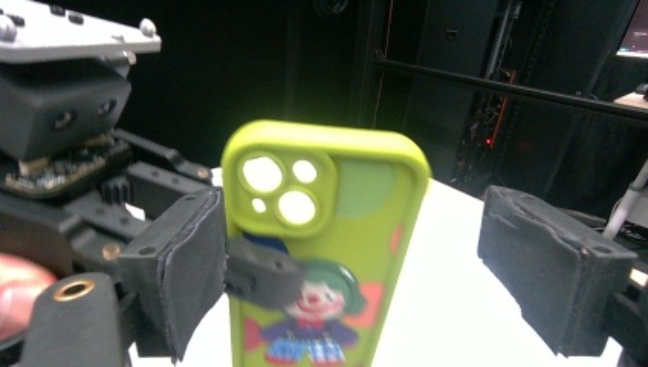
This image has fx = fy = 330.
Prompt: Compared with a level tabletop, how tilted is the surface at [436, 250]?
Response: ~0 degrees.

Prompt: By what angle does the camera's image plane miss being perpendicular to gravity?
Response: ~63 degrees.

